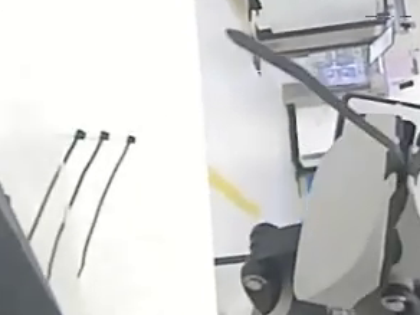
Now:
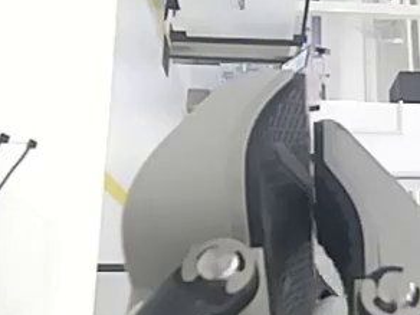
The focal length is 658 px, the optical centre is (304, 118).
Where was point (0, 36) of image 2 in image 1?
[92, 48]
